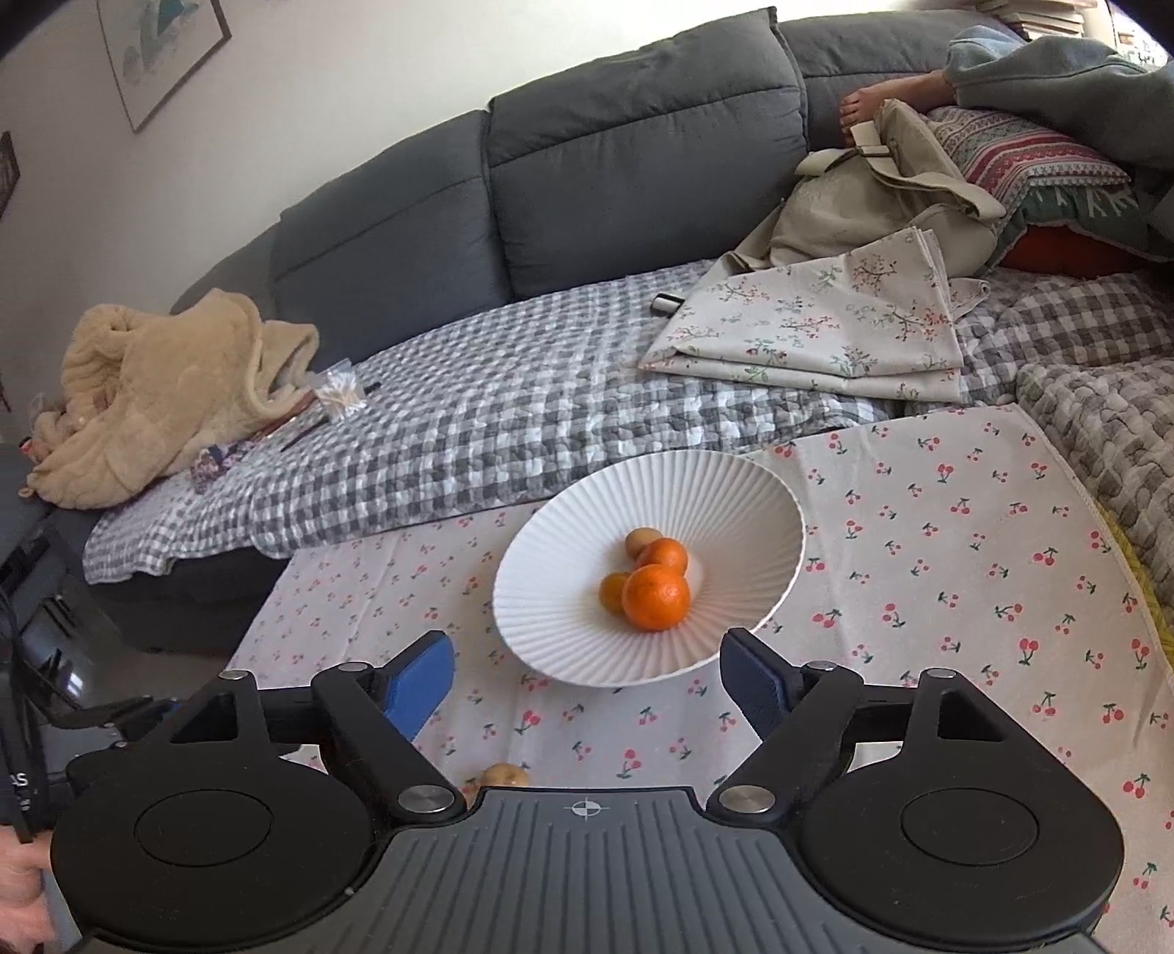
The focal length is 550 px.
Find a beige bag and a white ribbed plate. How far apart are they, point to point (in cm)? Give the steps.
Beige bag: pixel (899, 180), depth ≈ 48.1 cm
White ribbed plate: pixel (735, 518), depth ≈ 37.7 cm
Gap across the image ≈ 46.9 cm
Depth gap = 48.1 − 37.7 = 10.4 cm
Distance = √(gap across the image² + depth gap²) = √(46.9² + 10.4²) = 48.0 cm
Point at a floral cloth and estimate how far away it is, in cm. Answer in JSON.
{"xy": [862, 323], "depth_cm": 46.7}
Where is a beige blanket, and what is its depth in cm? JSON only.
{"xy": [156, 389], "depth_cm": 95.6}
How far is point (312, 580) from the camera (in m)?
0.56
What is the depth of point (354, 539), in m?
0.59
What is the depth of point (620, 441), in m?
0.49
